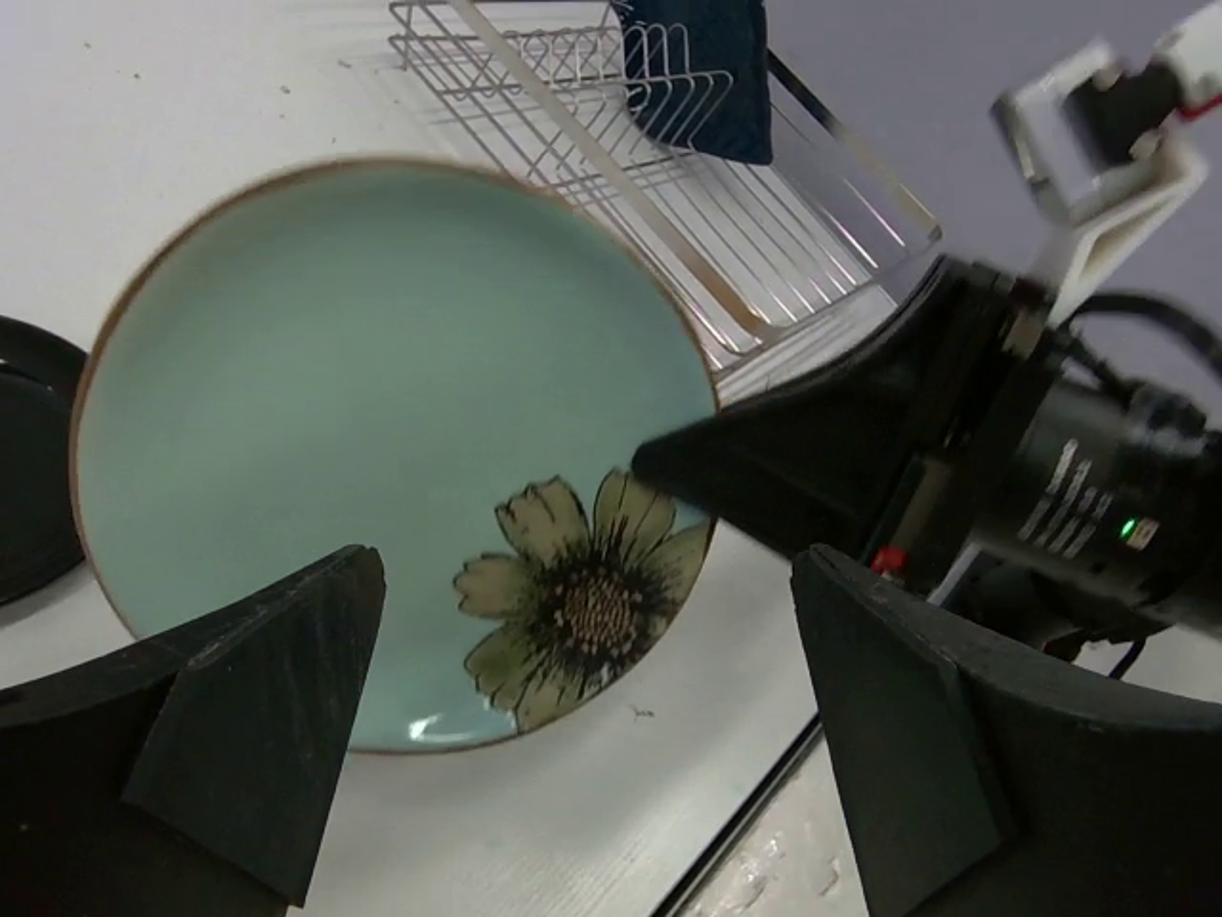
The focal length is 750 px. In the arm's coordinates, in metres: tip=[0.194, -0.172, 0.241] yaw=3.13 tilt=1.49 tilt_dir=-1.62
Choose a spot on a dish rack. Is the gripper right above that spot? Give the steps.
Dish rack: at (659, 220)
Where the gripper would land: (415, 731)
Gap right in the image ≈ 0.107 m
Gap up in the image ≈ 0.328 m
Image right, in the arm's axes = (cos(yaw), sin(yaw)) = (cos(3.13), sin(3.13)) = (-1.000, 0.012)
Image up, in the arm's axes = (-sin(yaw), cos(yaw)) = (-0.012, -1.000)
Move = gap right · image right + gap up · image up = 0.107 · (-1.000, 0.012) + 0.328 · (-0.012, -1.000) = (-0.111, -0.327) m
Target = tip + move = (0.194, -0.172) + (-0.111, -0.327) = (0.083, -0.499) m
Distance to move = √((-0.111)² + (-0.327)²) = 0.345 m
Lined up (within 0.02 m)? 0.345 ≥ 0.02, so no
